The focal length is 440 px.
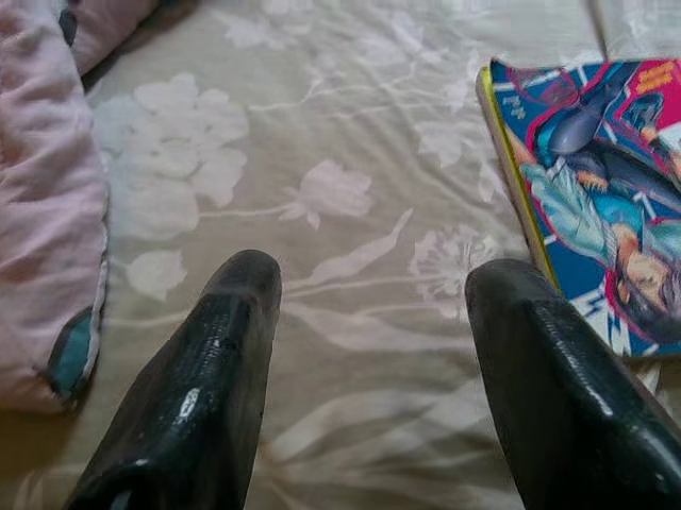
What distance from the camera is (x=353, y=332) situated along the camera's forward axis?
0.729 feet

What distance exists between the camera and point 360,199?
25.7 centimetres

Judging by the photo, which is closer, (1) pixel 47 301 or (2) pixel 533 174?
(1) pixel 47 301

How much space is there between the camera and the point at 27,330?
0.176 metres

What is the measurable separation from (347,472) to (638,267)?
194 millimetres

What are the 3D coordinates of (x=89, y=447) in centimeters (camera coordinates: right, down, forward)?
(-11.4, 8.6, 19.1)

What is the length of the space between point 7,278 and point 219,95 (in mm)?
167

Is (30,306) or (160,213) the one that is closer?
(30,306)

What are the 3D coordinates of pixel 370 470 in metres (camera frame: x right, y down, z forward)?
(0.014, 0.103, 0.206)

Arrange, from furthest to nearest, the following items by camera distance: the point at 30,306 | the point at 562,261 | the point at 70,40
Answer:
the point at 70,40, the point at 562,261, the point at 30,306

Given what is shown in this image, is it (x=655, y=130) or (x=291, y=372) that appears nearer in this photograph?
(x=291, y=372)

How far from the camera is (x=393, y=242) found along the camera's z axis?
246 mm

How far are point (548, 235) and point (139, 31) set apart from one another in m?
0.303

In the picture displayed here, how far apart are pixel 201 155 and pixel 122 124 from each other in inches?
2.10

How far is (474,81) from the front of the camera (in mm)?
312

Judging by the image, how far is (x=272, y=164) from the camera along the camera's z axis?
0.862ft

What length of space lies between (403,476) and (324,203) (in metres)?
0.152

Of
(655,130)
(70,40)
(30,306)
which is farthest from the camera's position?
(655,130)

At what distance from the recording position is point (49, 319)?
0.182 metres

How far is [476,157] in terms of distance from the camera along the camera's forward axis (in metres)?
0.279

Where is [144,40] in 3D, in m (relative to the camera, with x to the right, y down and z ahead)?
(-0.138, -0.150, 0.293)

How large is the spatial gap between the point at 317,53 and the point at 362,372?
0.229 m

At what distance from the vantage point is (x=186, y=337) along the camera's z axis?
0.213 feet
